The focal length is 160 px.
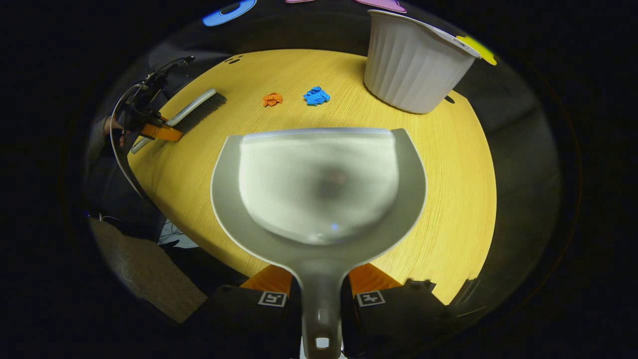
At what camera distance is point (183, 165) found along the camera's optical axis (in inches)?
9.14

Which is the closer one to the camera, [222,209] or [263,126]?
[222,209]

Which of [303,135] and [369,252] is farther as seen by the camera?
[303,135]

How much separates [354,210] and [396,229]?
0.165 feet

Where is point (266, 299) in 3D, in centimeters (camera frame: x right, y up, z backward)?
(-2.8, -6.9, -5.9)

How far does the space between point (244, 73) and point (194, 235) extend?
0.505 m

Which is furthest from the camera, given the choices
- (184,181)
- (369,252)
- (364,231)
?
(184,181)

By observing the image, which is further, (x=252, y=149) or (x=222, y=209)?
(x=252, y=149)

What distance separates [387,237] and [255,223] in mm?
132

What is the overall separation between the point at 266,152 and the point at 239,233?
0.111m

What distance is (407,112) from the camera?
0.268 m

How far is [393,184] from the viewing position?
16.5cm

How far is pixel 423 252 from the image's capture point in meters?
0.177

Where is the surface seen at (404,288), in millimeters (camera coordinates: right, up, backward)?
(48, -68, -62)

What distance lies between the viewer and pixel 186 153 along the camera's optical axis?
0.792 ft

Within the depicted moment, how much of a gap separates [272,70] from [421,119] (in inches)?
16.54

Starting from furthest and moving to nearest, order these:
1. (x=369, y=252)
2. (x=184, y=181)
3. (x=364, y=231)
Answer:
(x=184, y=181)
(x=364, y=231)
(x=369, y=252)

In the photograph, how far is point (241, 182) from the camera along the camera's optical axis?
175 millimetres

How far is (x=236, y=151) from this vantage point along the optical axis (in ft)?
0.581

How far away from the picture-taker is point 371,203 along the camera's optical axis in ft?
0.530

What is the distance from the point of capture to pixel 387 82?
0.218 metres

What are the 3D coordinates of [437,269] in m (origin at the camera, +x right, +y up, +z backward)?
(0.187, -0.154, -0.164)

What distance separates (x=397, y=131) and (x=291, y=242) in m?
0.188
